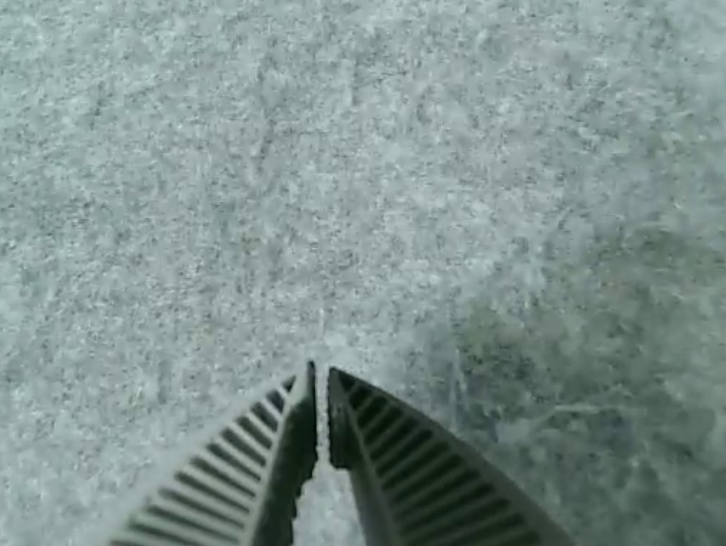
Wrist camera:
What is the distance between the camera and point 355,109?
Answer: 22.6 centimeters
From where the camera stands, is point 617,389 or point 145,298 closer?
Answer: Point 617,389
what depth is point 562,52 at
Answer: 22.1 centimeters
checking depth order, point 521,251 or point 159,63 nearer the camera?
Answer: Point 521,251
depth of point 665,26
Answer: 21.8 centimeters
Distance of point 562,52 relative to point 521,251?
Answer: 7.4 centimeters
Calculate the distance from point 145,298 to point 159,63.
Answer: 9.2 centimeters
